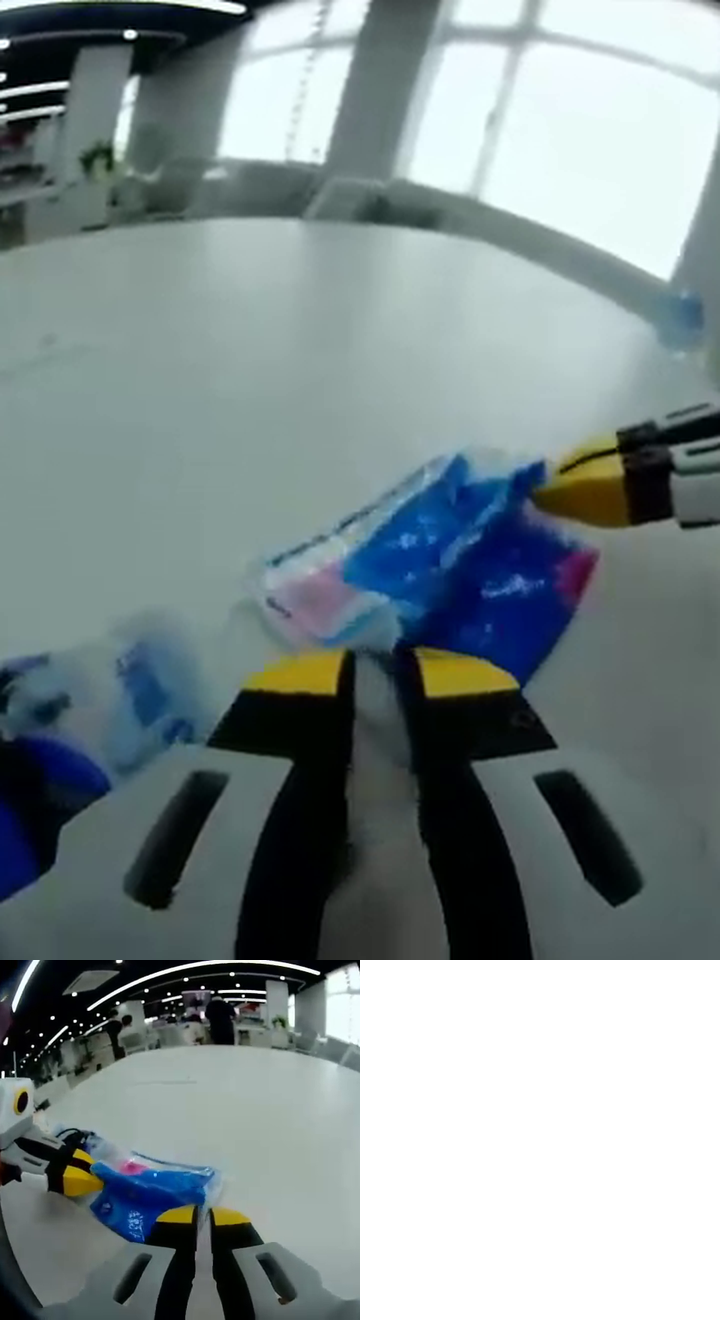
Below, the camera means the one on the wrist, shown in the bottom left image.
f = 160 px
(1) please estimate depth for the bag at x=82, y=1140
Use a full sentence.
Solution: In camera coordinates, the bag at x=82, y=1140 has a depth of 251 millimetres.
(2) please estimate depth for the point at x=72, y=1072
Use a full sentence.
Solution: In camera coordinates, the point at x=72, y=1072 has a depth of 4174 millimetres.
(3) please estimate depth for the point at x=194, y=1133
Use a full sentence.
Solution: In camera coordinates, the point at x=194, y=1133 has a depth of 242 millimetres.
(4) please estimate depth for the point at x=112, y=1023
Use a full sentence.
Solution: In camera coordinates, the point at x=112, y=1023 has a depth of 2552 millimetres.
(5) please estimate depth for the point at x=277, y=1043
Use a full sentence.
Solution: In camera coordinates, the point at x=277, y=1043 has a depth of 2087 millimetres.
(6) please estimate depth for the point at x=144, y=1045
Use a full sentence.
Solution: In camera coordinates, the point at x=144, y=1045 has a depth of 2470 millimetres.
